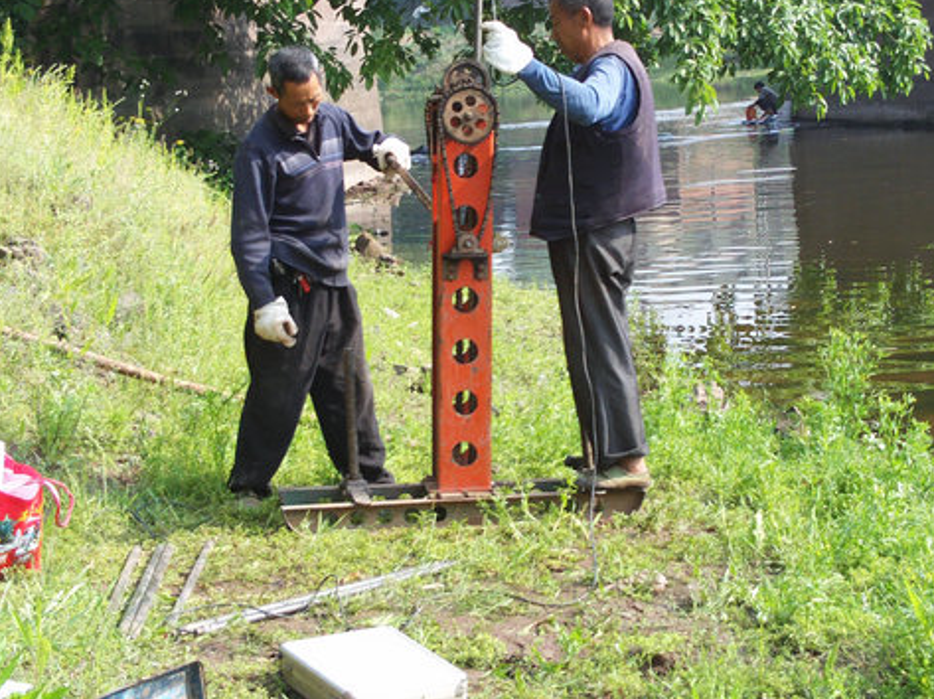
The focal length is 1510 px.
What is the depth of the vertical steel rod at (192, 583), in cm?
455.1
